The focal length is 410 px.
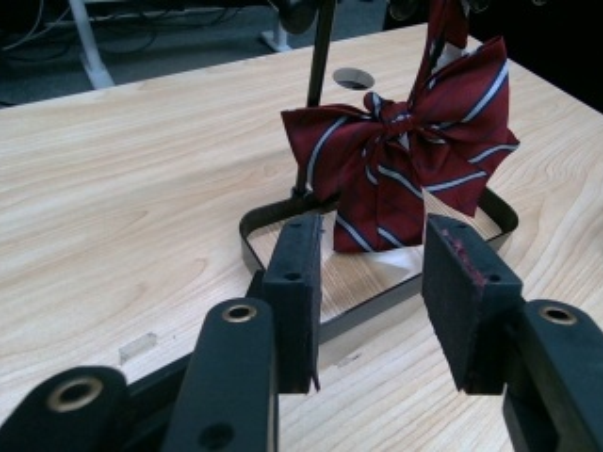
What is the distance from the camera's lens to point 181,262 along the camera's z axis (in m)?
0.289

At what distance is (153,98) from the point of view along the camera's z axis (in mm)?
410

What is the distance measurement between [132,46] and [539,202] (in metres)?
1.741

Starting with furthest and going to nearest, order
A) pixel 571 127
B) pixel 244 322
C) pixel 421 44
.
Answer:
pixel 421 44
pixel 571 127
pixel 244 322

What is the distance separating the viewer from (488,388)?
7.7 centimetres

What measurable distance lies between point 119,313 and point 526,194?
350 millimetres

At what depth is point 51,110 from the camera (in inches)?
15.12

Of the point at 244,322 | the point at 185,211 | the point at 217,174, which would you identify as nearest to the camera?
the point at 244,322

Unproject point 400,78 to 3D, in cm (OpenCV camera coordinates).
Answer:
(11.9, -17.8, 48.3)

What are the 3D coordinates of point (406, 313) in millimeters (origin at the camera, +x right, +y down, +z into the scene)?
(72, 60, 276)

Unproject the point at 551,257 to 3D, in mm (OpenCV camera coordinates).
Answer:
(205, 26, 319)

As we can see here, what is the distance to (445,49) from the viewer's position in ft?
0.705

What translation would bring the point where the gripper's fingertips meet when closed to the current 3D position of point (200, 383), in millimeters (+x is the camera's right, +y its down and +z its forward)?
(-32, 14, -56)

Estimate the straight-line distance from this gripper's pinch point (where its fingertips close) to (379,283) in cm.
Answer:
17.5

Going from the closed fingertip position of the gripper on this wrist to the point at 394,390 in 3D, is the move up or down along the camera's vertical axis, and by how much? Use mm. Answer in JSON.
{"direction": "down", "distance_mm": 92}

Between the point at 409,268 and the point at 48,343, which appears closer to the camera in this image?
the point at 48,343

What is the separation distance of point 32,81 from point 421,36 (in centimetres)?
145.4

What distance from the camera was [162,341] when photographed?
25.2cm

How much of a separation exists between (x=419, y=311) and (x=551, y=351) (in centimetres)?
22.8

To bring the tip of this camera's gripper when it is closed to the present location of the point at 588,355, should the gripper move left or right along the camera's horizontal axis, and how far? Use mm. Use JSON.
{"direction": "right", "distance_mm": 24}

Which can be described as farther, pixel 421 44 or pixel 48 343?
pixel 421 44

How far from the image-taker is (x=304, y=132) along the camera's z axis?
240 mm

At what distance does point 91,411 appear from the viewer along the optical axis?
0.054 m

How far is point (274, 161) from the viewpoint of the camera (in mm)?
366

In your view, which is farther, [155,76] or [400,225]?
[155,76]

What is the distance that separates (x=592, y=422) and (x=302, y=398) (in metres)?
0.207

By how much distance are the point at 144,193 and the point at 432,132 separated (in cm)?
22.3
